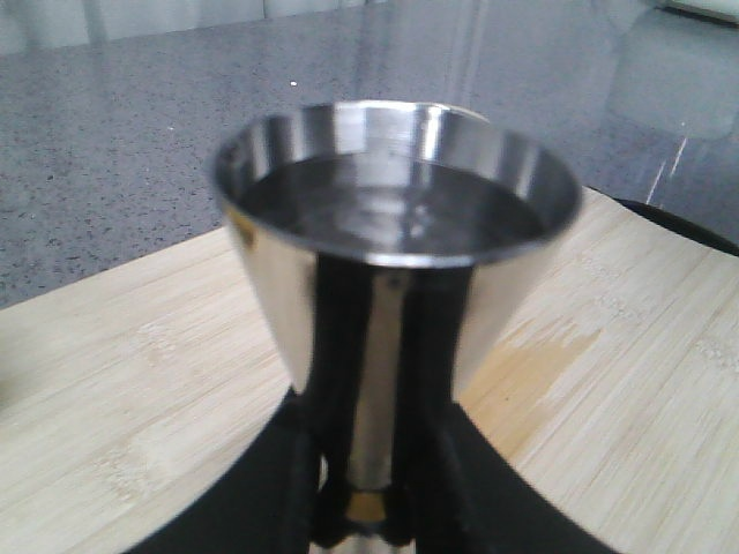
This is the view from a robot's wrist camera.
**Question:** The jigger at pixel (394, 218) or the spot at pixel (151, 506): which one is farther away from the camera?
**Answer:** spot at pixel (151, 506)

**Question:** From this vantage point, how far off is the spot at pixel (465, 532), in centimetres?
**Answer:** 6.5

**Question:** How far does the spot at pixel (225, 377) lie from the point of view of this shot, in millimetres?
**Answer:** 190

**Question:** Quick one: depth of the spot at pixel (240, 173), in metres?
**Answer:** 0.083

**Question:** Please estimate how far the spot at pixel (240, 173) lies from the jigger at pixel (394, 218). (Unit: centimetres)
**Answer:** 2.4

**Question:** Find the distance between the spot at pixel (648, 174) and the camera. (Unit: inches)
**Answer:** 15.6

